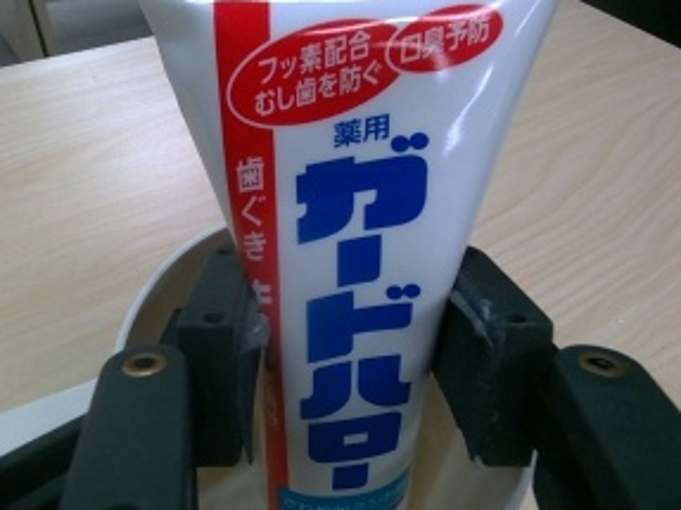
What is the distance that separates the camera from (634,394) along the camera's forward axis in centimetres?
6.7

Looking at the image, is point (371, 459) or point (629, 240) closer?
point (371, 459)

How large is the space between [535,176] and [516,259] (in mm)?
70

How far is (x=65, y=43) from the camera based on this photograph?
1382 millimetres

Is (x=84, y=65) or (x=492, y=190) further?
(x=84, y=65)

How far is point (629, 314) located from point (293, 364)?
21.1 centimetres

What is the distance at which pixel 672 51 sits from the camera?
0.436 meters

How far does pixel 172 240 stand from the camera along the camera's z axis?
0.230 m

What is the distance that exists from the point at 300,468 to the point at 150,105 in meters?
0.259

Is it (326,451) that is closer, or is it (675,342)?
(326,451)

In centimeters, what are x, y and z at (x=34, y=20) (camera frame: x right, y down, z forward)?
(-75.6, -58.2, 119.4)

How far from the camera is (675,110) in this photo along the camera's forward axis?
0.373 metres

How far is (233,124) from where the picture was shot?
64mm

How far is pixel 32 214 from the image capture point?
0.227 m

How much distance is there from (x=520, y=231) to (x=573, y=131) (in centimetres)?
11.1

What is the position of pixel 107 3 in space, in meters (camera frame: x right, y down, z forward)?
(-0.668, -0.724, 1.409)

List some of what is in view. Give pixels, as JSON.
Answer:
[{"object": "tube", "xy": [361, 200]}]

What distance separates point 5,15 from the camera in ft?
3.928
